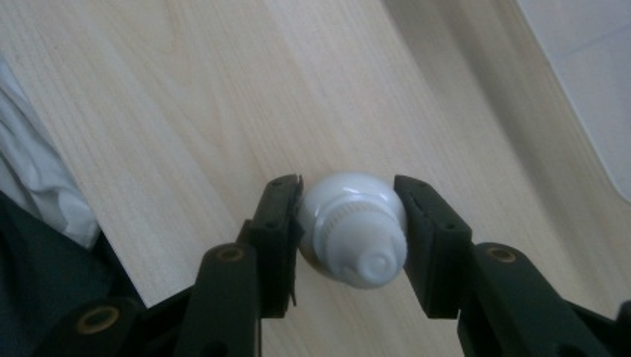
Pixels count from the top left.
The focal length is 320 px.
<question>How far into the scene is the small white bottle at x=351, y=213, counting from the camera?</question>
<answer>7.6 centimetres</answer>
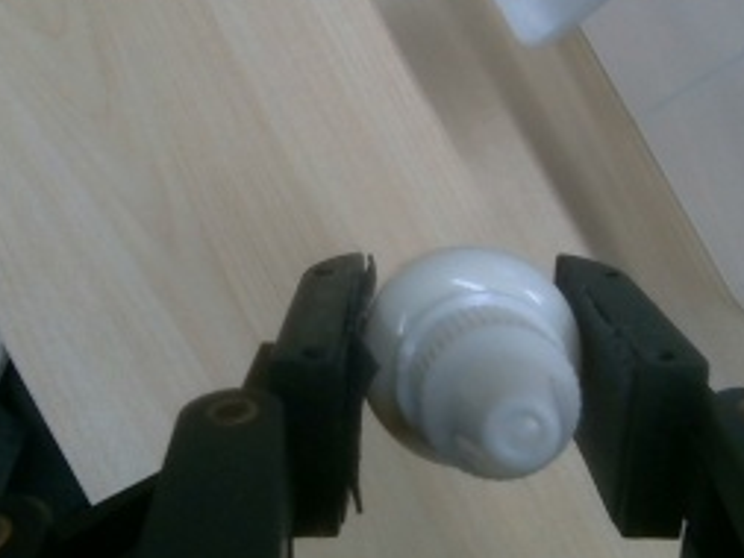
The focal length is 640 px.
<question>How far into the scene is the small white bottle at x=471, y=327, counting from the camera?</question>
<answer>7.8 centimetres</answer>
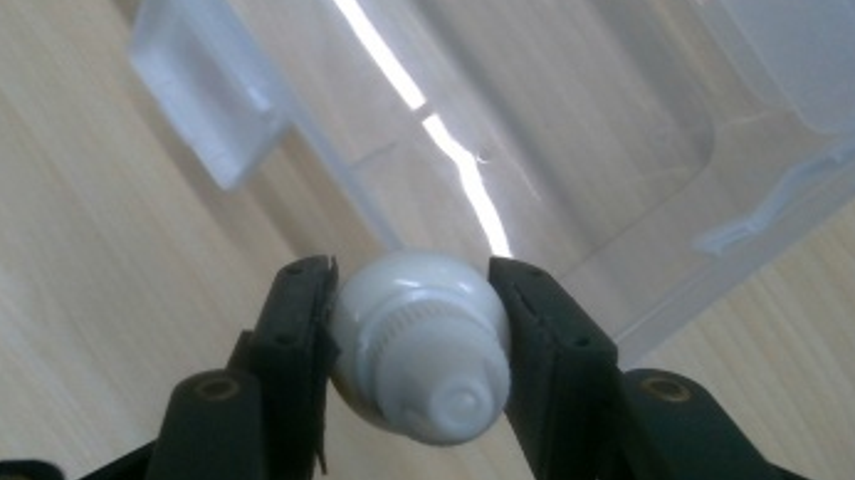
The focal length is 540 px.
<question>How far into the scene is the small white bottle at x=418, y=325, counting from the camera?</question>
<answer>7.6 centimetres</answer>
